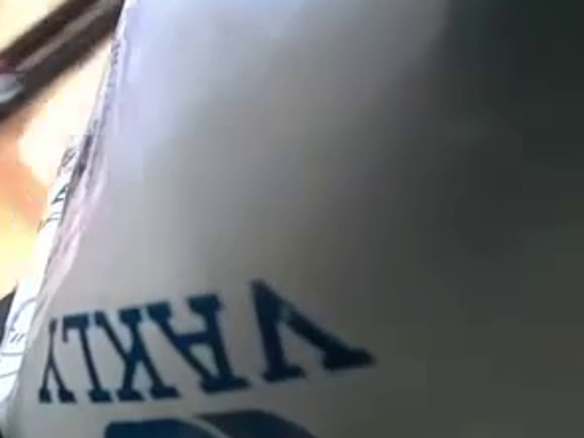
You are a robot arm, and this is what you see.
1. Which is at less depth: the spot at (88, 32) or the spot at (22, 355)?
The spot at (22, 355).
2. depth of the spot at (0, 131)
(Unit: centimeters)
61.3 centimeters.
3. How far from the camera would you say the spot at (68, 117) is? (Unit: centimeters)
60.7 centimeters.
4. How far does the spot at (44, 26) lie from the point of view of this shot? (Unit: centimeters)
65.6 centimeters.
